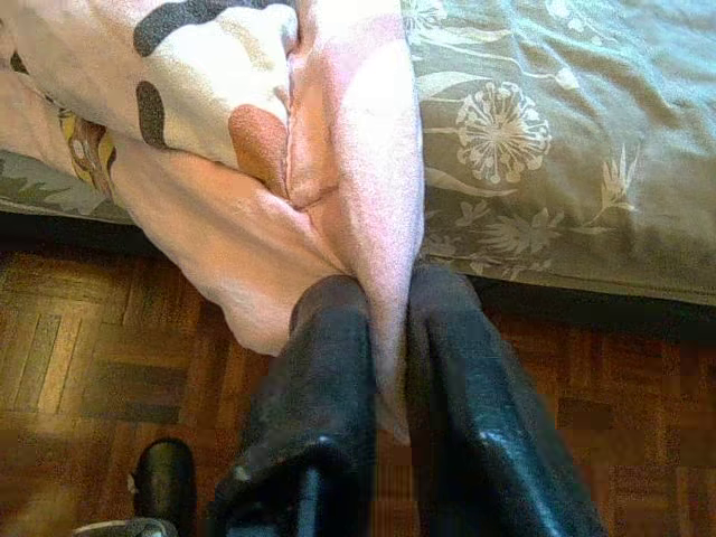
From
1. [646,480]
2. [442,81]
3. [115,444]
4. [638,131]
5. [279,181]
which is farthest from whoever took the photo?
[646,480]

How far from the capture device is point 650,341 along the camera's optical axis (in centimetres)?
94.0

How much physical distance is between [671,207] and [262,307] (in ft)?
1.585

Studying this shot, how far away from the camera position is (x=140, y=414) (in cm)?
65.3

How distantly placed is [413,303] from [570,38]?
451 millimetres

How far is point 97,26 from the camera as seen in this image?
0.125 meters

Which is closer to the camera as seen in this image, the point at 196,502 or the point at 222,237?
the point at 222,237

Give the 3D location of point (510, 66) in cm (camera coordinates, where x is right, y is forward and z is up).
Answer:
(13.8, 39.2, 17.5)

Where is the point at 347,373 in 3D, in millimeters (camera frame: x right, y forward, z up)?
(-1, 61, -15)

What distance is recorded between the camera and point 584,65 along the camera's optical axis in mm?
419

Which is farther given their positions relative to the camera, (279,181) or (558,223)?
(558,223)

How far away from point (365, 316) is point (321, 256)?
0.031 metres

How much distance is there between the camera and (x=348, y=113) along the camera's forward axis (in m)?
0.097

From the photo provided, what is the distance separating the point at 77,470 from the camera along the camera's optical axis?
2.018ft

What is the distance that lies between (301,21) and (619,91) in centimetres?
41.6

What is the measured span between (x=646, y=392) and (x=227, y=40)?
3.501 feet

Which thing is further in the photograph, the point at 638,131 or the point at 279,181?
the point at 638,131

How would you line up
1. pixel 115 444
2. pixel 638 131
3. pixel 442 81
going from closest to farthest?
pixel 442 81 < pixel 638 131 < pixel 115 444

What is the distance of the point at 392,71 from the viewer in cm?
10.5

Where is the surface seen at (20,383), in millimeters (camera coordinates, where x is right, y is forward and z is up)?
(-456, 614, -161)

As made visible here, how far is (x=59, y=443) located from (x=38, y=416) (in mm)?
47

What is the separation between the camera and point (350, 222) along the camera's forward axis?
8.7 cm

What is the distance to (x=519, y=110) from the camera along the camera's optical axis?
392mm
